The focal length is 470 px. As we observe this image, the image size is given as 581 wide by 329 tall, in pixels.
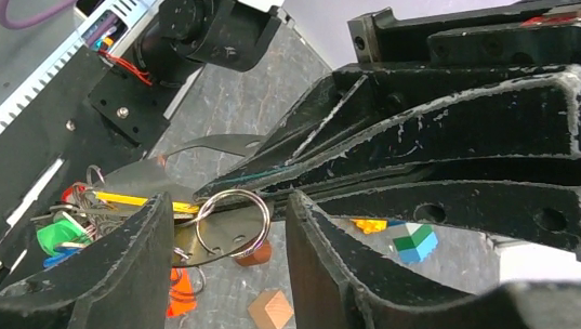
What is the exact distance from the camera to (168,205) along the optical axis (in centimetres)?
12.7

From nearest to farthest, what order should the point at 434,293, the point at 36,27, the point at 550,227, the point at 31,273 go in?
the point at 434,293 → the point at 550,227 → the point at 31,273 → the point at 36,27

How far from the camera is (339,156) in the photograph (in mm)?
152

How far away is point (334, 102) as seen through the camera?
7.68 inches

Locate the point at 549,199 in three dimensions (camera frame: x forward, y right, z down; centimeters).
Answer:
(13.3, 6.8, 0.9)

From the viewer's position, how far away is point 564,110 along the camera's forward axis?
0.395ft

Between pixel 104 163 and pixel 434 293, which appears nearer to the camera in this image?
pixel 434 293

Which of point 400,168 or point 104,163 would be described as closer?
point 400,168

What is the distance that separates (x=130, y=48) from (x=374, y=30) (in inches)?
13.44

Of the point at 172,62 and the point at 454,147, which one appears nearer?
the point at 454,147

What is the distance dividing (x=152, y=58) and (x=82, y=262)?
0.40 metres

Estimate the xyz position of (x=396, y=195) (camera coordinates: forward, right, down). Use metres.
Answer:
(0.154, 0.033, 0.010)

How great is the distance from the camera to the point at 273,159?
0.17 m

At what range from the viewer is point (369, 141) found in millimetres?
148

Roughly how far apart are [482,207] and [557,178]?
21 millimetres

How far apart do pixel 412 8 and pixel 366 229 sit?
0.33 m

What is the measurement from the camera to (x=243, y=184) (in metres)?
0.16

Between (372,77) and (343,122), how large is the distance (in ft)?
0.07

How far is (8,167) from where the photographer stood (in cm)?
35.3

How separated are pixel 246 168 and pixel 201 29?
9.54 inches

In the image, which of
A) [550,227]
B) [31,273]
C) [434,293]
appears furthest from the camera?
[31,273]

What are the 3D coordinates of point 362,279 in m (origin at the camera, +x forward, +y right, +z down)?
(0.082, 0.012, 0.019)

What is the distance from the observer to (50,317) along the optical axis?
0.05 meters
